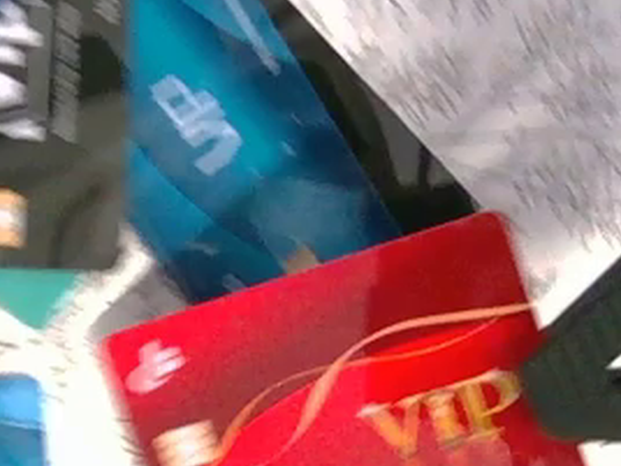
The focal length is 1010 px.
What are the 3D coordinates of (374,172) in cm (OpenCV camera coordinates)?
(1.5, -1.5, 24.7)

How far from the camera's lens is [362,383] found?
0.629 feet

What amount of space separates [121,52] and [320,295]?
7.2 centimetres

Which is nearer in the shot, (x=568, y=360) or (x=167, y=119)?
(x=568, y=360)

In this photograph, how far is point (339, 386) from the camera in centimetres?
19.2

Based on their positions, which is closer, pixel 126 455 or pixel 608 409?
pixel 608 409

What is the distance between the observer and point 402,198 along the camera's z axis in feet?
0.819

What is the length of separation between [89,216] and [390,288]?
66mm

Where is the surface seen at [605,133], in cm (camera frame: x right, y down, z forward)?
(8.1, -2.7, 28.5)

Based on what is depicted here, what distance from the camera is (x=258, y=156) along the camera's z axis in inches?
9.15

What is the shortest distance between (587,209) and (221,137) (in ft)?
0.355

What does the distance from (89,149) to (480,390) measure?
95 millimetres

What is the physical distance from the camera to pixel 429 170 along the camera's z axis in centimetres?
25.5

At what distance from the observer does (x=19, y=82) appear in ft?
0.680

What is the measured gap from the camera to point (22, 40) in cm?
20.8

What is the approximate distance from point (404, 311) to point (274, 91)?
0.071 meters

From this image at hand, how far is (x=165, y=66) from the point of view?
0.224m

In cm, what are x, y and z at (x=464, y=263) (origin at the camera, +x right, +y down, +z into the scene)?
(2.8, 0.6, 19.1)

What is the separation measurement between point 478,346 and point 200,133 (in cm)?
8.0

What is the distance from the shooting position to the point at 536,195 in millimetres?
271
